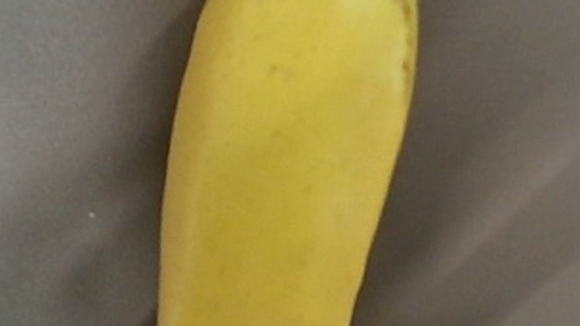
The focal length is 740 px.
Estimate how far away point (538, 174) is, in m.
0.154
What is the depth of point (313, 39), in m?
0.105
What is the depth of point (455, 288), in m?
0.164
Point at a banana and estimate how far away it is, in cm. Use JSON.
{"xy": [285, 243], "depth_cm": 11.3}
